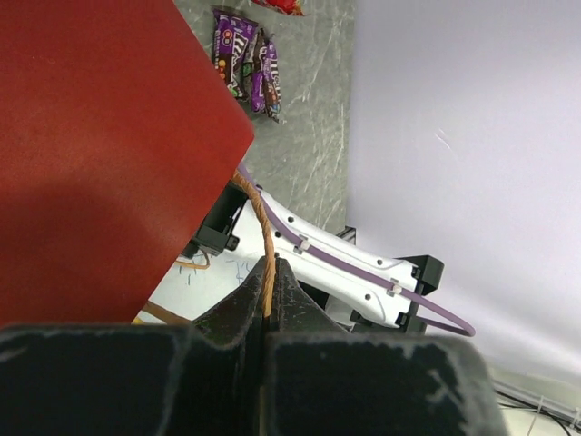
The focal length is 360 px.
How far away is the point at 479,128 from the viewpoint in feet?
2.36

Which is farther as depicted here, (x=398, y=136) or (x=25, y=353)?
(x=398, y=136)

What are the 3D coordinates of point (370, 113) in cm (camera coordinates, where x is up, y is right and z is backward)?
(25.5, 19.2, -84.0)

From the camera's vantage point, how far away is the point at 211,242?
11.08 inches

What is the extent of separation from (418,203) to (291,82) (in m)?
0.42

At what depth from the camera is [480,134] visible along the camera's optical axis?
72.1cm

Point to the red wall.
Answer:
(99, 155)

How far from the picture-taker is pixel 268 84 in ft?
1.72

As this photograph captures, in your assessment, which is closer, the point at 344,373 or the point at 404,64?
the point at 344,373

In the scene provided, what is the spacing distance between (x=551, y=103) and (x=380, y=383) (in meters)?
0.80

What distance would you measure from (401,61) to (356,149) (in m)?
0.22

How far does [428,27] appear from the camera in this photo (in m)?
0.72

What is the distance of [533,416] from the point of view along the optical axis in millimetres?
765

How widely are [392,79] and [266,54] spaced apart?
397 millimetres

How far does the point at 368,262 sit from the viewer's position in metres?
0.32

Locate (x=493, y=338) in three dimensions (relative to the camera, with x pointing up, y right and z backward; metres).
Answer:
(-0.281, 0.486, -0.838)

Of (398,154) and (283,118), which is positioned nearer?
(283,118)

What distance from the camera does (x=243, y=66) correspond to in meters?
0.48
